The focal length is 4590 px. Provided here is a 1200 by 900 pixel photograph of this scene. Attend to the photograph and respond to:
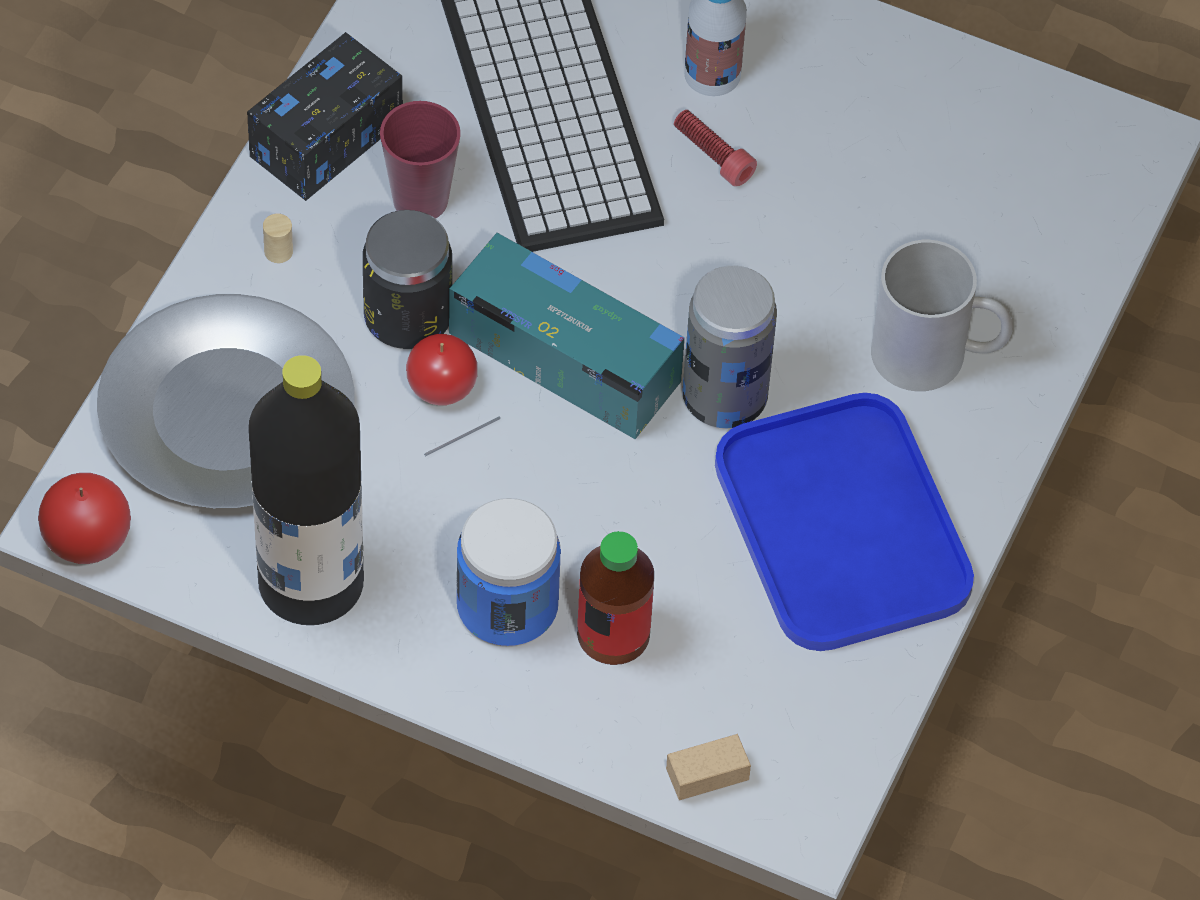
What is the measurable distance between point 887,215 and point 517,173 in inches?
12.89

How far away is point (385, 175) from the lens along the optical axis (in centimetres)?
404.6

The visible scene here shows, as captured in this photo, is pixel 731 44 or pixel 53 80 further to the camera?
pixel 53 80

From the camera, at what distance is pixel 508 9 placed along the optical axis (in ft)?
13.56

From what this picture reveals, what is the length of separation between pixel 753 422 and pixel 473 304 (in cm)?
25.8

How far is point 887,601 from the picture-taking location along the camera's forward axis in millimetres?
3819

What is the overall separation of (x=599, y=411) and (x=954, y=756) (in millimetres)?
791

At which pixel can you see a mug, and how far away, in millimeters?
[929, 316], 3845 millimeters

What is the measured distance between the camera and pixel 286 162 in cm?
400.5

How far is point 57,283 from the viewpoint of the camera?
15.757 feet

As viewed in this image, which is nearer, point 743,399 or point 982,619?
point 743,399

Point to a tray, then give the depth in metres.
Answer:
(843, 521), 3.860 metres

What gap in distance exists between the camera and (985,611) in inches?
181.85

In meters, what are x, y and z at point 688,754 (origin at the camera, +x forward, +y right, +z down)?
(3.708, 0.071, 0.246)

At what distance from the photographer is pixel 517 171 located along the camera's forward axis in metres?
4.03

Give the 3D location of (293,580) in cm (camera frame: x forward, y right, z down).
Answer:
(373.6, -24.9, 10.6)

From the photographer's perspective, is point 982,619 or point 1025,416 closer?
point 1025,416

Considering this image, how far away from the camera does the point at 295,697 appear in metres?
4.54

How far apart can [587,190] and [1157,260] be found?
40.66 inches
